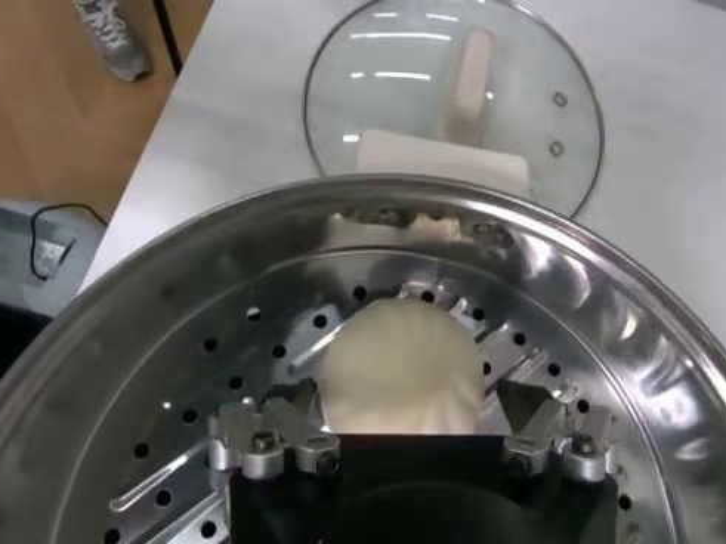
Operator: Depth difference? point column 296, row 82 vs. point column 399, row 361. I need it in millimeters.
Robot: 250 mm.
Operator: Estimate the distance from the camera to point column 222, row 107. I need it in millimeters.
Robot: 439 mm.
Operator: Please report the distance between the lens and point column 481, row 494. I need it in millimeters.
Robot: 134 mm.
Operator: distance from camera to point column 701, row 498, in millimeters?
Robot: 187 mm.
Operator: Find the depth of point column 586, row 519. I need it in millimeters.
Robot: 129 mm.
Operator: How far would I have to move to get from point column 481, row 494 to point column 701, row 498 in a straight line, in millimeters?
Robot: 119 mm.
